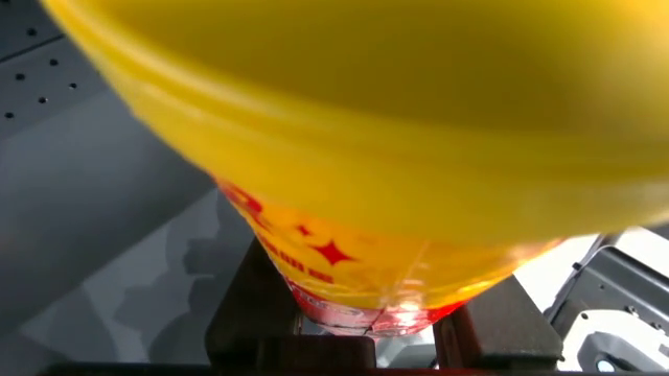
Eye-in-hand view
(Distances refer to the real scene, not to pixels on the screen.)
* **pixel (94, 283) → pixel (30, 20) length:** 0.205 m
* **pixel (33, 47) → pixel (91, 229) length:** 0.153 m
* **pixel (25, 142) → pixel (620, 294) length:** 0.561 m
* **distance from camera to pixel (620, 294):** 0.352 m
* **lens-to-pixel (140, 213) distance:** 0.243 m
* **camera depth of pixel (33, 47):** 0.258 m
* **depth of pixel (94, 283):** 0.218 m
